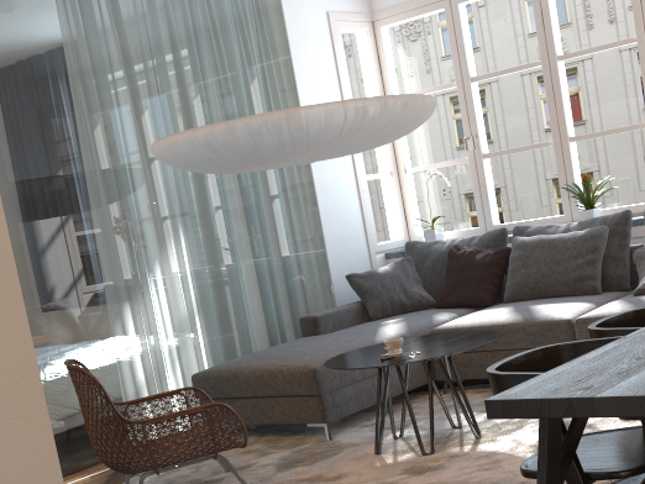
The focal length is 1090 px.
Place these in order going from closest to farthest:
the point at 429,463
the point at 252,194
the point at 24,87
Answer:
the point at 429,463
the point at 24,87
the point at 252,194

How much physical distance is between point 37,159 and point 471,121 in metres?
3.14

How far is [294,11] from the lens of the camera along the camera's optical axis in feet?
24.8

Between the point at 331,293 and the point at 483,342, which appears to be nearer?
the point at 483,342

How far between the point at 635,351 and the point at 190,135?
284 cm

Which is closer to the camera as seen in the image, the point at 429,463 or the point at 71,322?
the point at 429,463

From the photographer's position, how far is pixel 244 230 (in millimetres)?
6956

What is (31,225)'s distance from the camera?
19.1 ft

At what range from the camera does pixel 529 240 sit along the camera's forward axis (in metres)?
6.70

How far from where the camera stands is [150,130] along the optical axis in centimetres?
650

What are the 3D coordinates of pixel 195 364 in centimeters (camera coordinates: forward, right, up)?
(652, -75, -73)

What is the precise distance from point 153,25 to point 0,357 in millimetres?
5867

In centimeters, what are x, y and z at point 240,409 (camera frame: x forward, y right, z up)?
(601, -45, -92)

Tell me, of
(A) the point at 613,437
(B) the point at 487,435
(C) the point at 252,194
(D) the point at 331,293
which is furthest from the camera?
(D) the point at 331,293

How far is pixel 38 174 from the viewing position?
232 inches

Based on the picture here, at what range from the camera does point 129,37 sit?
21.2 ft

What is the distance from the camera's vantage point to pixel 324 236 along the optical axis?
751 centimetres

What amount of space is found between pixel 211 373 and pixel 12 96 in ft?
5.85

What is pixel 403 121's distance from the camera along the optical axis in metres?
5.30

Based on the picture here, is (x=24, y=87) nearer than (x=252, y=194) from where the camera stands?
Yes

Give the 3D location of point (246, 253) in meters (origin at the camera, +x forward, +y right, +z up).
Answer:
(6.95, -0.47, -0.08)

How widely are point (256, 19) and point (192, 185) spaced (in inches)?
51.0

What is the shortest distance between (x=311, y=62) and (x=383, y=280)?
1610mm
